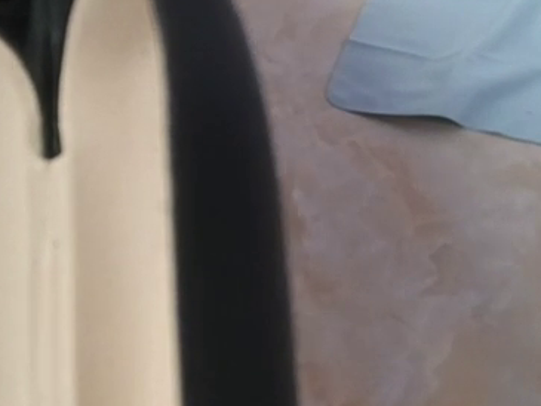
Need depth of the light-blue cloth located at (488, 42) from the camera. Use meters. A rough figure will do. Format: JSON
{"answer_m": 0.34}
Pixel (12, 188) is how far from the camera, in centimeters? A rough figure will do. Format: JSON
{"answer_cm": 12}
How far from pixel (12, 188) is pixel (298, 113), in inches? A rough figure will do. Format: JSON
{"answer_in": 9}
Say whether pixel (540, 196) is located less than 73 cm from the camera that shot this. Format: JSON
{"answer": true}
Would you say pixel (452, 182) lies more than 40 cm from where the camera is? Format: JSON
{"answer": false}
